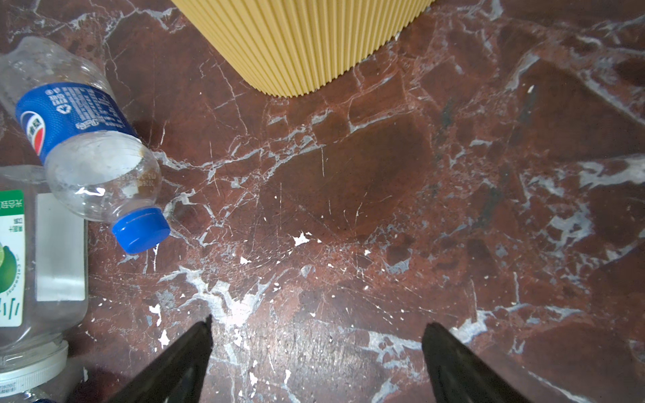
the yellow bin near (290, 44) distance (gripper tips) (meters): 0.14
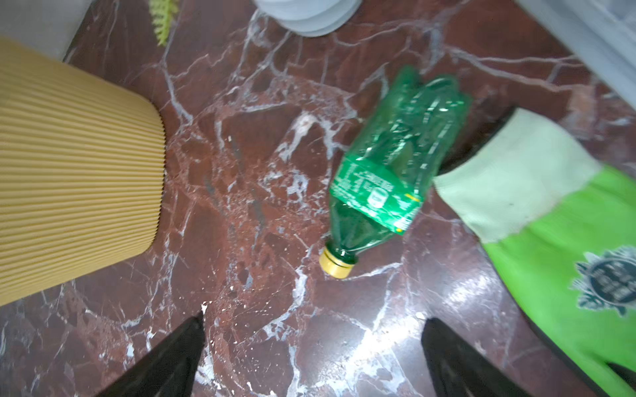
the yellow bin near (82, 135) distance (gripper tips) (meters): 0.25
